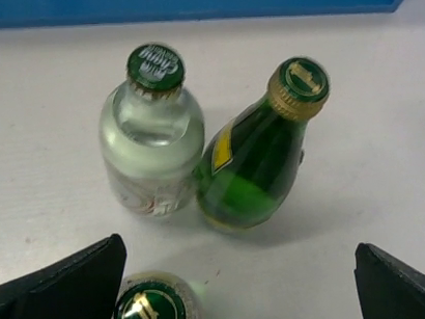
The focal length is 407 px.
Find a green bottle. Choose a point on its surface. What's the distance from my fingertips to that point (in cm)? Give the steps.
Where the fingertips would meet: at (237, 250), depth ≈ 14.9 cm
Green bottle: at (255, 158), depth ≈ 23.4 cm
Ahead = object depth - fingertip depth = 23.4 - 14.9 = 8.5 cm
Right of the fingertips ≈ 0.6 cm
Down from the fingertips ≈ -4.3 cm
Distance = sqrt(ahead^2 + right^2 + down^2) = sqrt(8.5^2 + 0.6^2 + (-4.3)^2) = 9.5 cm
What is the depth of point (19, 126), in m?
0.33
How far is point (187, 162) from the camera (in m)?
0.24
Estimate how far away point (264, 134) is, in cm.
22.0
